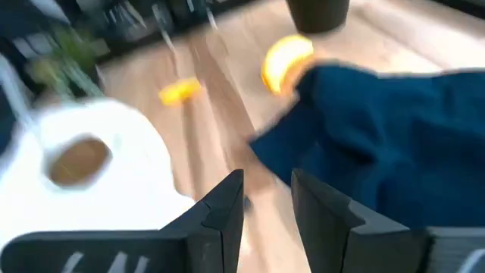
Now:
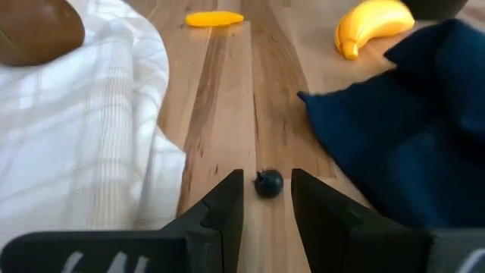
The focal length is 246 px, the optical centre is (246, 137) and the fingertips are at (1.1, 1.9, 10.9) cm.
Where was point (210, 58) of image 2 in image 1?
[187, 125]
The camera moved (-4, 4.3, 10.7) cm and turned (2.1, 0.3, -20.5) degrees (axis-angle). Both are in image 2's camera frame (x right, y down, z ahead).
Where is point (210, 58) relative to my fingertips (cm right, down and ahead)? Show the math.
In image 1: (187, 125)
Lens distortion: small
Corrected for the turn = (187, 125) rotated by (-2.1, -0.3, 20.5) degrees = (192, 114)
Parallax in y = 114 - 58 = 56 px
Pixels from centre = 114 - 137 = -23 px
Depth = (focal length * move down - pixels from centre * move ahead) / parallax = (246 * 4.3 - (-23) * 10.7) / 56 = (1057.8 - (-246.1)) / 56 = 1303.9 / 56 = 23.3 cm
Right of the camera = (x - centre x) * depth / focal length = (210 - 246) * 23.3 / 246 = -3.4 cm
Down from the camera = (y - centre y) * depth / focal length = (58 - 137) * 23.3 / 246 = -7.5 cm
Offset = (right, down, depth) - fingertips = (-3.4, -7.5, 23.3) - (1.1, 1.9, 10.9) = (-4.5, -9.4, 12.4) cm
Between the fingers? no
